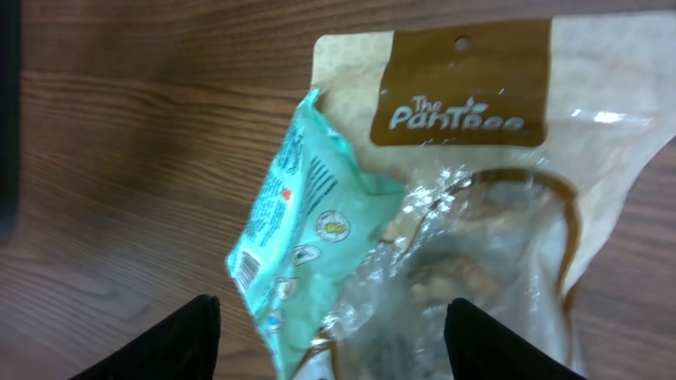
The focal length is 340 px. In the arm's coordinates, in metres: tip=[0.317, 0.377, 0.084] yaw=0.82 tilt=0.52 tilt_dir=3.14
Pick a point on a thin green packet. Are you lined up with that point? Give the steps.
Thin green packet: pixel (324, 207)
Spot straight below the gripper: (388, 256)
Offset right in the picture ~ -0.017 m
Offset up in the picture ~ 0.025 m
Picture right, in the arm's axes = (cos(yaw), sin(yaw)) = (cos(0.82), sin(0.82)) = (0.682, 0.731)
Picture up, in the arm's axes = (-sin(yaw), cos(yaw)) = (-0.731, 0.682)
Move = offset right * picture right + offset up * picture up = -0.017 * (0.682, 0.731) + 0.025 * (-0.731, 0.682) = (-0.030, 0.005) m
Target = tip + move = (0.317, 0.377) + (-0.030, 0.005) = (0.287, 0.382) m
Distance to move = sqrt((-0.030)**2 + 0.005**2) = 0.030 m
Lined up (within 0.02 m)? 0.030 >= 0.02, so no
